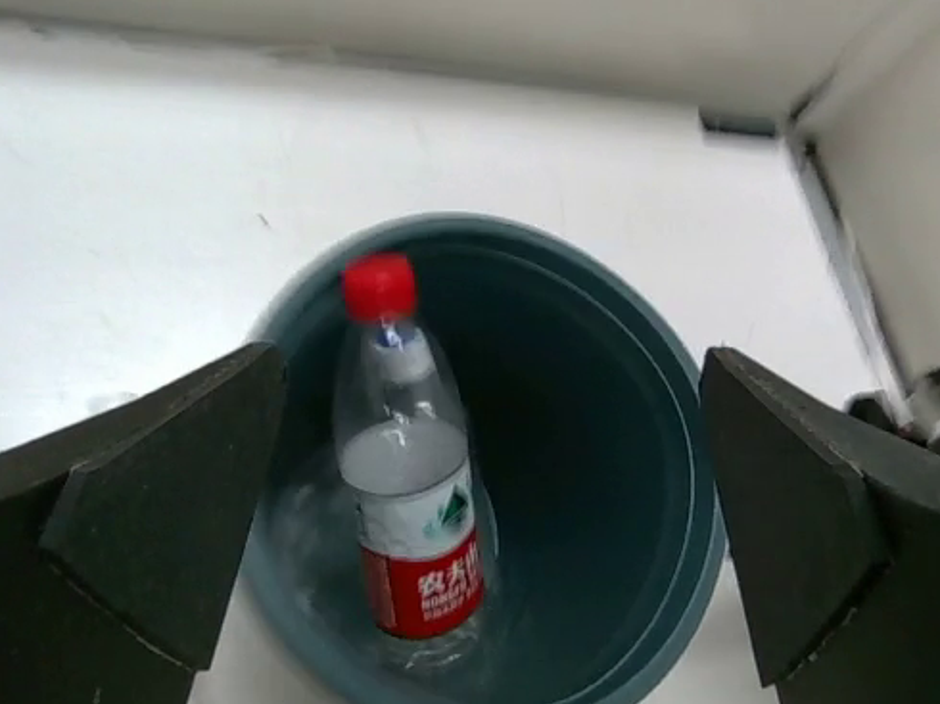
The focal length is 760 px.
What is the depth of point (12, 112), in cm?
57.8
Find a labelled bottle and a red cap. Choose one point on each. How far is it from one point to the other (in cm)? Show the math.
Labelled bottle: at (399, 415), depth ≈ 35.8 cm
Red cap: at (378, 281), depth ≈ 33.1 cm
Difference across the image ≈ 6.4 cm
Depth difference = 35.8 − 33.1 = 2.7 cm
Total distance = √(difference across the image² + depth difference²) = √(6.4² + 2.7²) = 6.9 cm
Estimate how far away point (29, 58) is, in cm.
60.5
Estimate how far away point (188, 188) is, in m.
0.601
